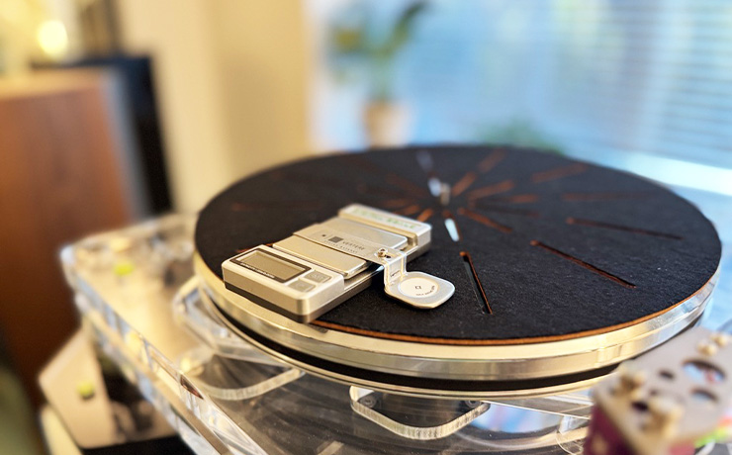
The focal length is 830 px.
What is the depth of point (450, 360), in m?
0.391
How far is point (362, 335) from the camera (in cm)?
39.9
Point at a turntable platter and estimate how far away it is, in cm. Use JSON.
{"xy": [496, 257], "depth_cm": 47.0}
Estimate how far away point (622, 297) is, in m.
0.423
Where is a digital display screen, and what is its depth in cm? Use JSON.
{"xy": [271, 265], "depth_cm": 42.8}
